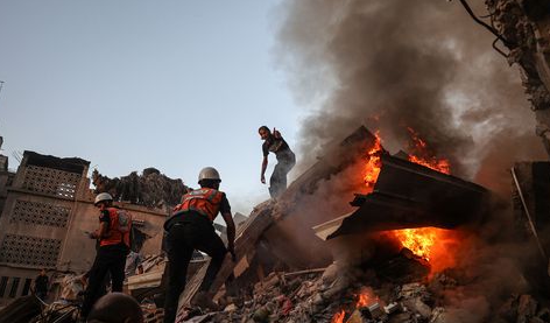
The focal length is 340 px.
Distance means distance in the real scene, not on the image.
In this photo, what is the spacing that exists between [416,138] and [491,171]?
104 inches

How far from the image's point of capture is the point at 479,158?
25.6ft

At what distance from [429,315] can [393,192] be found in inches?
55.4

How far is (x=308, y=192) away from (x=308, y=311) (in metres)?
2.49

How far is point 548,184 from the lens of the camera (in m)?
4.02

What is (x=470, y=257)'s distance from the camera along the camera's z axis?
4.49 meters

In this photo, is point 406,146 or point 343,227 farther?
point 406,146

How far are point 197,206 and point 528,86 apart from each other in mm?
3699

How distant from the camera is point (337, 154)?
6090 mm

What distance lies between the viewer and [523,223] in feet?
13.9

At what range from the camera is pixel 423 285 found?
166 inches

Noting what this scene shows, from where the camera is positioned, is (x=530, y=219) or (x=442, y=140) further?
(x=442, y=140)

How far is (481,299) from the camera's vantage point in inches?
143

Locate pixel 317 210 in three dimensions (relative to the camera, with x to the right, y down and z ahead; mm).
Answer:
(772, 888, 6211)

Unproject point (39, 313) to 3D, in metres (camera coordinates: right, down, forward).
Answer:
(-3.84, 2.47, 5.49)

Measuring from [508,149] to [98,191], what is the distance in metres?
18.0

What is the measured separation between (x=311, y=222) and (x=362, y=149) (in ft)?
5.22

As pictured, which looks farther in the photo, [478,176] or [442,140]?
[442,140]

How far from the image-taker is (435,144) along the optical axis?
28.9 feet

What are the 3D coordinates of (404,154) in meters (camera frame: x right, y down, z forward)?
(2.40, -0.13, 6.36)

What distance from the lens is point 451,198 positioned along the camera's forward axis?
484cm

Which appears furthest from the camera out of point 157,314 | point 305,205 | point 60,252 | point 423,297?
point 60,252

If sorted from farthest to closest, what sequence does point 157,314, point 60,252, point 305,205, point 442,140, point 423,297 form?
point 60,252, point 442,140, point 305,205, point 157,314, point 423,297
